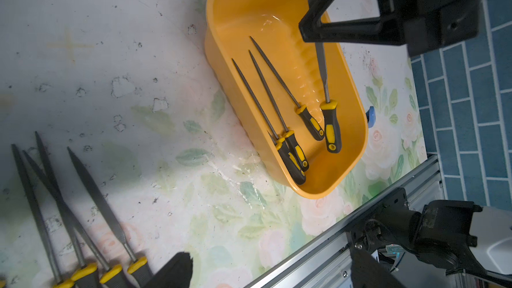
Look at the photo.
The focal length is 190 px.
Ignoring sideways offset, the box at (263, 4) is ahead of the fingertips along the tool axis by 24.2 cm.
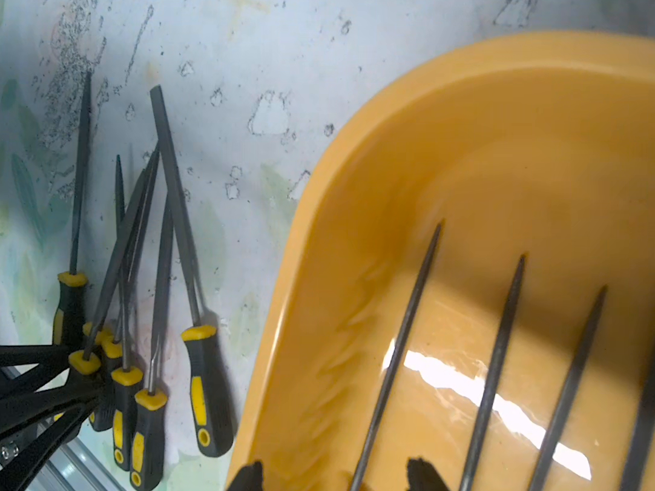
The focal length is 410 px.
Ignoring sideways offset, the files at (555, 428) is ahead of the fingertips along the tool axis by 3.3 cm.
